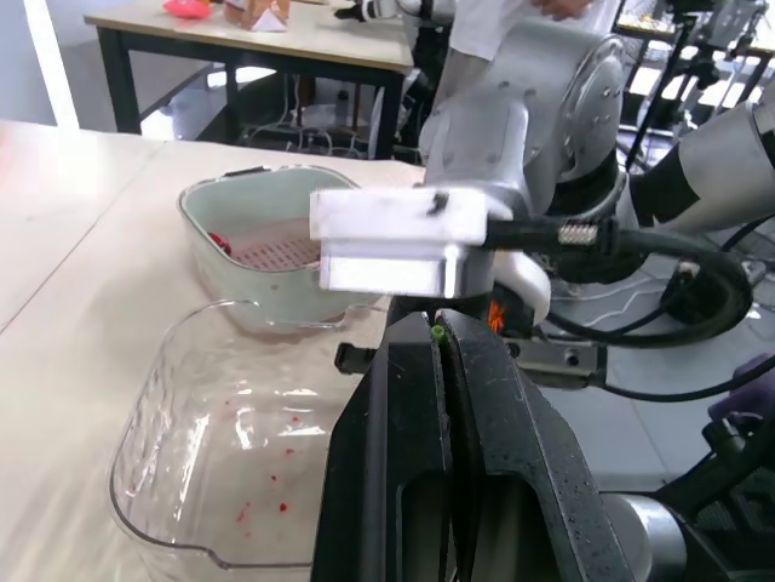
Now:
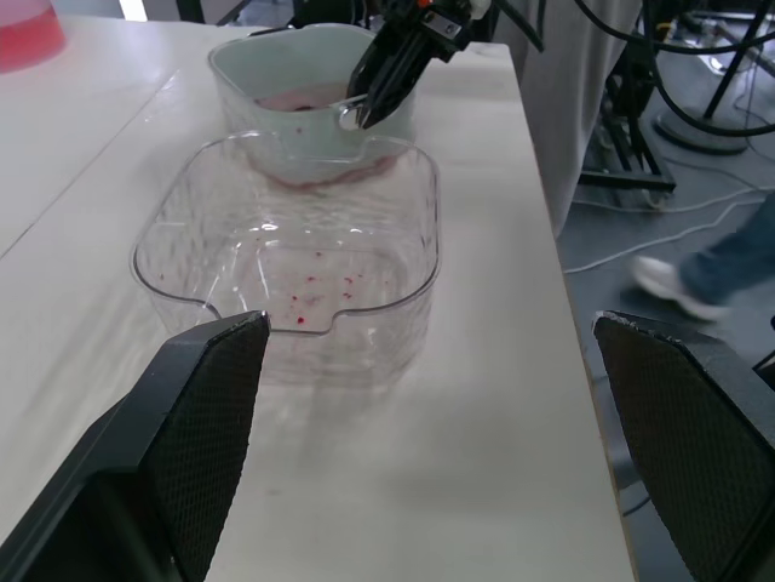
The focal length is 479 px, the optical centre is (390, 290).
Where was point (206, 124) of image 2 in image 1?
[159, 256]
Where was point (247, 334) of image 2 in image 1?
on the gripper
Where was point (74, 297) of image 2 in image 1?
[7, 492]
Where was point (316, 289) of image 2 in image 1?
[296, 464]
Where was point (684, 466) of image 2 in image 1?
on the gripper
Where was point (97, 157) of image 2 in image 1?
[34, 296]
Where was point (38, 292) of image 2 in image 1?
out of view
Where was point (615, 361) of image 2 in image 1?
on the gripper
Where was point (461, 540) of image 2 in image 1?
out of view
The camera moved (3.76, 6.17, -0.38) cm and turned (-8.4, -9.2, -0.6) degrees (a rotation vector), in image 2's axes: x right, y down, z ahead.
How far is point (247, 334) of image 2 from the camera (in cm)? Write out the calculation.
Match in image 1: it moves with the camera, so can't triangulate
Estimated depth ≈ 8.9 cm
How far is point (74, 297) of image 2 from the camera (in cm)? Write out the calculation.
Match in image 1: (7, 492)
Lens distortion: too large to triangulate
Estimated depth ≈ 29.9 cm
